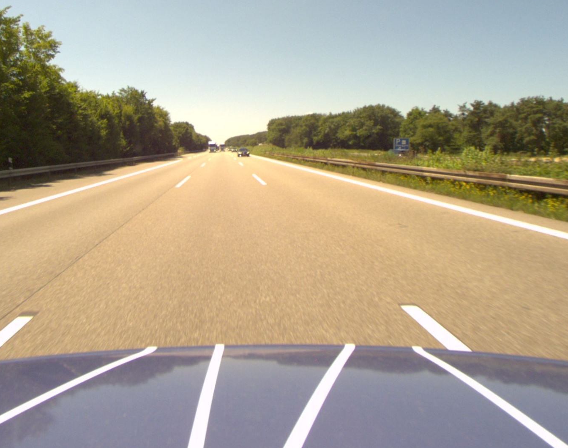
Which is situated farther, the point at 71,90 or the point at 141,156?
the point at 141,156

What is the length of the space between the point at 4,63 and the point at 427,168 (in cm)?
2269

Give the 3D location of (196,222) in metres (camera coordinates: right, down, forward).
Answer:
(-2.01, -0.04, 8.53)

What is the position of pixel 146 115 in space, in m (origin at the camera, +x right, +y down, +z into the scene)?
(-18.42, -14.10, 47.11)

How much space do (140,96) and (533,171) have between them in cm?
4569

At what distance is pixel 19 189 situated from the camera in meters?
15.3

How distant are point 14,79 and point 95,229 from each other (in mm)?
18063

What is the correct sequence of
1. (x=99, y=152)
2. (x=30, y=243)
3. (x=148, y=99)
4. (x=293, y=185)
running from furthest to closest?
(x=148, y=99), (x=99, y=152), (x=293, y=185), (x=30, y=243)

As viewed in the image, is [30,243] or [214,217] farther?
[214,217]

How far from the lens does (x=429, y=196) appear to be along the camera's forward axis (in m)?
12.4

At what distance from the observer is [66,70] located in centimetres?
2415

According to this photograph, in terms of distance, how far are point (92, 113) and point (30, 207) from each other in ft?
76.0

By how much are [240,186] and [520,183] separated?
9.45 meters

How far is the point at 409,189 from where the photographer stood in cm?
1420

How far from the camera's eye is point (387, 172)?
54.8ft

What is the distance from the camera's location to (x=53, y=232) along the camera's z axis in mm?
7352

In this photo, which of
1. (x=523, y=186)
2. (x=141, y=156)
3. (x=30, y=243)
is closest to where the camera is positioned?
(x=30, y=243)

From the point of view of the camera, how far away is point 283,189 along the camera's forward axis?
14493mm

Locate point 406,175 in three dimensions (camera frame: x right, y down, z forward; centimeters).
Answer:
(438, -189, 1522)

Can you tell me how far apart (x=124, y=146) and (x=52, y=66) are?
59.4 ft

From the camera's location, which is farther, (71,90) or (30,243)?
(71,90)

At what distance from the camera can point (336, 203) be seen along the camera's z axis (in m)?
11.1

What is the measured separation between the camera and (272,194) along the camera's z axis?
13.2 m
